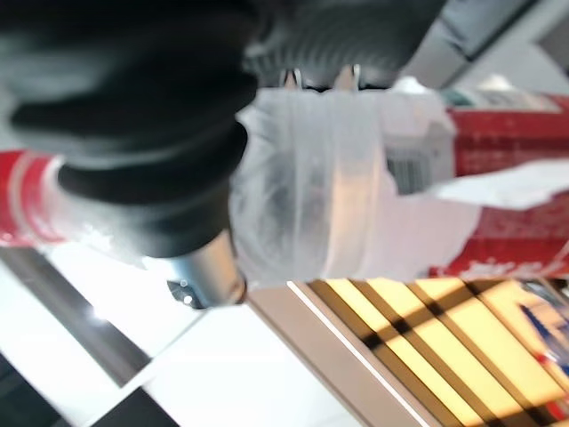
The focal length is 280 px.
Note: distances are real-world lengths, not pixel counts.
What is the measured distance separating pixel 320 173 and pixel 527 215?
0.213ft

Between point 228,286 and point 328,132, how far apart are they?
56 millimetres

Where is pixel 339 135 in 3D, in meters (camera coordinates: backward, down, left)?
(-0.082, -0.027, -0.020)

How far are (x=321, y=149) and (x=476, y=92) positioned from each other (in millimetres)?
58

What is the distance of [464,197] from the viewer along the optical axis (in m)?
0.083

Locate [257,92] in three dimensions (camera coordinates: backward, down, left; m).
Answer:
(-0.063, -0.030, 0.003)

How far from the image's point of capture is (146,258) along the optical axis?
77 millimetres

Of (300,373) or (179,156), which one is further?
(300,373)

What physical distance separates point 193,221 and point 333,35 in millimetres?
59

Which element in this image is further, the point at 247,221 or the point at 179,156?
the point at 247,221

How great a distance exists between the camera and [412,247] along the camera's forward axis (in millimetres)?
88

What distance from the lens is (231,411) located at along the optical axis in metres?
0.999

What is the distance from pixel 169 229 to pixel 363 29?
7.1 centimetres

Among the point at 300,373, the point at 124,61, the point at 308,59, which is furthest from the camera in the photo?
the point at 300,373

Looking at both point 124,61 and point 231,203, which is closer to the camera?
point 124,61

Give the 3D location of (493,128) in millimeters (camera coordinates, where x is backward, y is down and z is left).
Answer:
(-82, -29, -65)

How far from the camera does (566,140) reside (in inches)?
3.21

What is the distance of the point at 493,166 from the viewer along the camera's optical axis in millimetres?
80

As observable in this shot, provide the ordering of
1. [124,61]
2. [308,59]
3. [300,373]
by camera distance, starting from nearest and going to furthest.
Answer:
[124,61] < [308,59] < [300,373]

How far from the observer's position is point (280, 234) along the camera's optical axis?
9.3 centimetres

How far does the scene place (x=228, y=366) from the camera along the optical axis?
0.948 metres

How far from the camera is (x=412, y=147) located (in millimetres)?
80

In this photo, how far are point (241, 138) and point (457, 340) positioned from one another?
1.391 m
